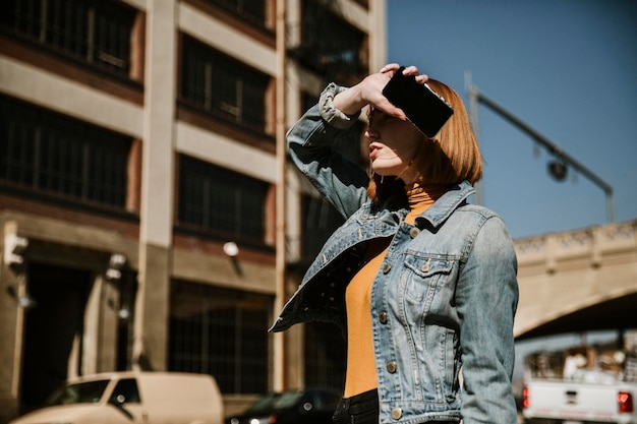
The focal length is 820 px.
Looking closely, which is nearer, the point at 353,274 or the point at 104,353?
the point at 353,274

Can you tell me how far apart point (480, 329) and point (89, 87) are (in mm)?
19851

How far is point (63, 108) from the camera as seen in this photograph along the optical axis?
1998 cm

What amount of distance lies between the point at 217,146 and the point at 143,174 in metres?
3.30

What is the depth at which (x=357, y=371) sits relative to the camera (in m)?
2.55

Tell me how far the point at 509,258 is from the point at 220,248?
886 inches

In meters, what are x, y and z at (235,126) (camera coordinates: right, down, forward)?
(-2.59, -2.67, 25.64)

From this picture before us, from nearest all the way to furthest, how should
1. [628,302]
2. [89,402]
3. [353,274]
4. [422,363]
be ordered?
[422,363]
[353,274]
[89,402]
[628,302]

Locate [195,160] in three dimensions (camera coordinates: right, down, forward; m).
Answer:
(-3.59, -1.52, 24.03)

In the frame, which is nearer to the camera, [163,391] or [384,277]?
[384,277]

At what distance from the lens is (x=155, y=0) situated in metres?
23.2

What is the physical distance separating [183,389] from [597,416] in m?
8.04

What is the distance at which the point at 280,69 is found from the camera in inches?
1099

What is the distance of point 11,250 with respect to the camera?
1797 centimetres

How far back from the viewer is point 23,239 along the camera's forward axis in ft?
59.6

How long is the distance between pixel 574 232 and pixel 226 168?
13578mm

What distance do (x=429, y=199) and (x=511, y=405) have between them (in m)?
0.75

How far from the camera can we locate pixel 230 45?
25984mm

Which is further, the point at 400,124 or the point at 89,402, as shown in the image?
the point at 89,402

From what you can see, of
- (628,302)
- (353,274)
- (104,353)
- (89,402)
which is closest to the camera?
(353,274)

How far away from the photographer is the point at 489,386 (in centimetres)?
222

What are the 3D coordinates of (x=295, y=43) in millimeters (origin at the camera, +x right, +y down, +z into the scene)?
(-802, -5918, 28781)

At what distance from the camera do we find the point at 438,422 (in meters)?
2.31
